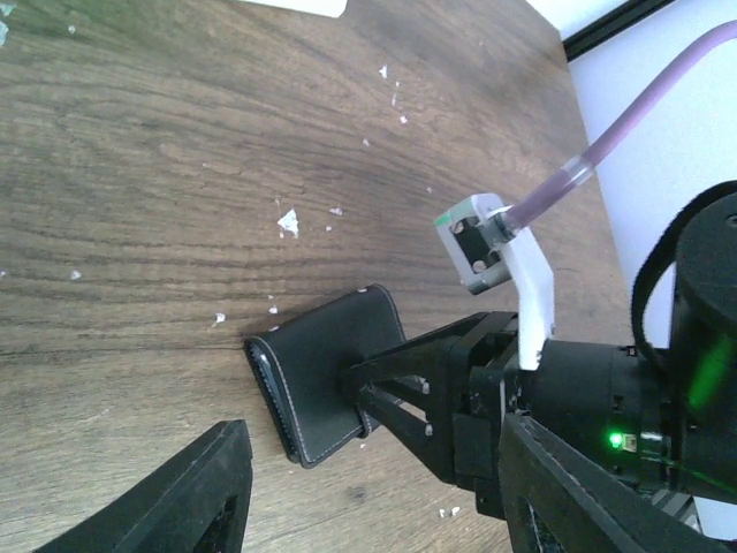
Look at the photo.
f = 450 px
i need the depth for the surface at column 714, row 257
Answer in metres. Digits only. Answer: 0.118
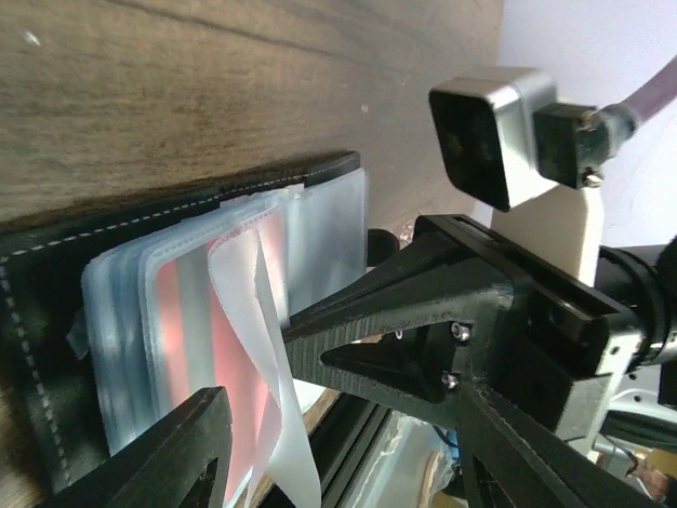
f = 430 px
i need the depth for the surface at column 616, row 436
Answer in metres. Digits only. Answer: 0.655
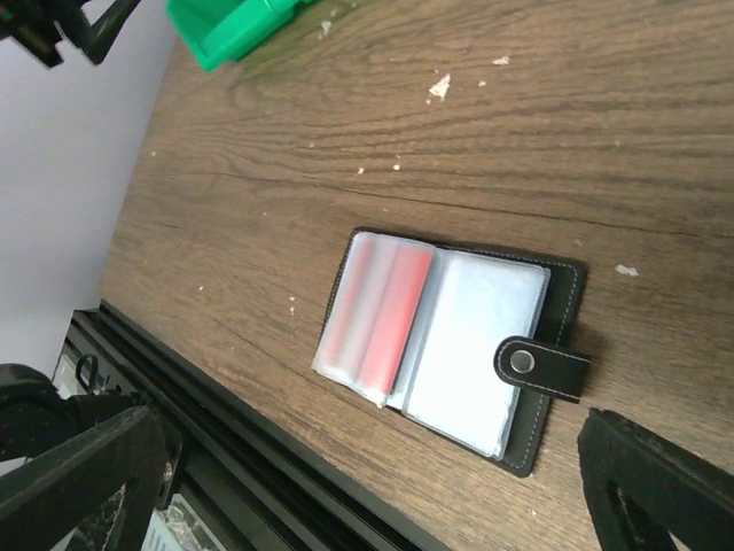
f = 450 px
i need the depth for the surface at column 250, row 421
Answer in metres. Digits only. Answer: 0.353
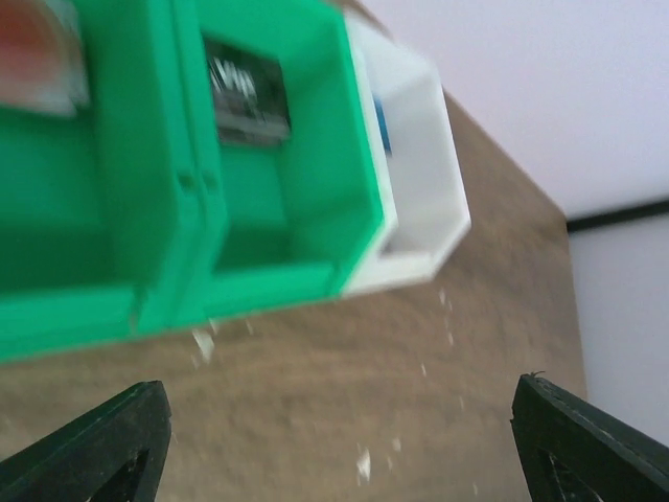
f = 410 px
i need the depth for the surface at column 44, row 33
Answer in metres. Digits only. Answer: 0.187
